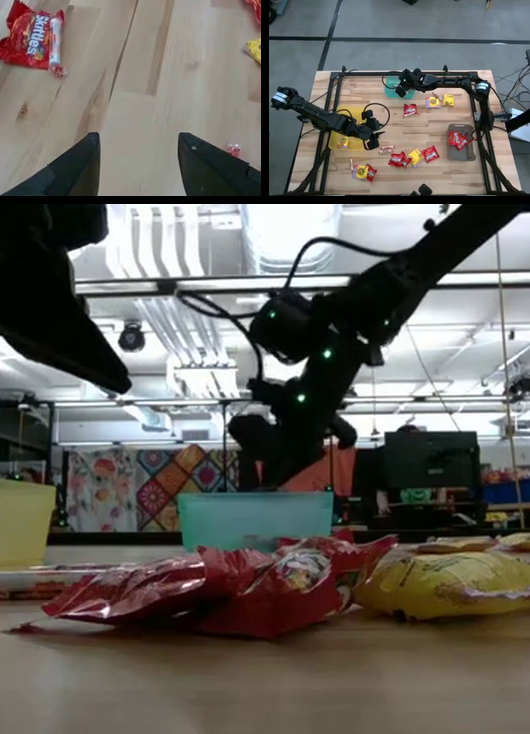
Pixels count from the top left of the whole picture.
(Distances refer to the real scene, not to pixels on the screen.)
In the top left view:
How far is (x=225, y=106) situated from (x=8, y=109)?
0.216 m

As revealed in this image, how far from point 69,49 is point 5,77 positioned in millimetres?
77

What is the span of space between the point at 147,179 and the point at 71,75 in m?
0.133

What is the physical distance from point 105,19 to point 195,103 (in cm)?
15.0

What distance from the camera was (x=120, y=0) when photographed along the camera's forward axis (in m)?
0.333

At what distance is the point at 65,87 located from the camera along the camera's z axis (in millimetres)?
273

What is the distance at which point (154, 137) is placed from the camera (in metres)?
0.244

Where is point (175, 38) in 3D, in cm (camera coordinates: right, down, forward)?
(5.0, -6.7, 30.0)

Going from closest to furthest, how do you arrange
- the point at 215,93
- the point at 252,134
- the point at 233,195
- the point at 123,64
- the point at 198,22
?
1. the point at 233,195
2. the point at 252,134
3. the point at 215,93
4. the point at 123,64
5. the point at 198,22

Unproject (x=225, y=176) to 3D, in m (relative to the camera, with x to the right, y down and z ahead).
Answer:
(0.025, 0.020, 0.070)

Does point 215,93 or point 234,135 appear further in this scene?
point 215,93

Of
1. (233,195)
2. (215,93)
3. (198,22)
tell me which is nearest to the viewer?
(233,195)

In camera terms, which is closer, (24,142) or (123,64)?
(24,142)

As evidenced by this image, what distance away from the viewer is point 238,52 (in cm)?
28.7

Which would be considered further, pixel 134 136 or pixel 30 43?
pixel 30 43

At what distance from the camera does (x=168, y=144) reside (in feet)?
0.788

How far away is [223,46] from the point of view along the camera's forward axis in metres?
0.291

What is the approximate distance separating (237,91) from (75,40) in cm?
18.5

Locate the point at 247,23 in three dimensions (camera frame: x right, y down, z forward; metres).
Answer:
(0.133, -0.086, 0.307)

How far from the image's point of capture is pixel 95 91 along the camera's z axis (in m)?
0.270

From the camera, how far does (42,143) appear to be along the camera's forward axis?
24.4cm

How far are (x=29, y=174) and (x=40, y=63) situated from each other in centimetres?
12.0

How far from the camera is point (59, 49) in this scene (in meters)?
0.289
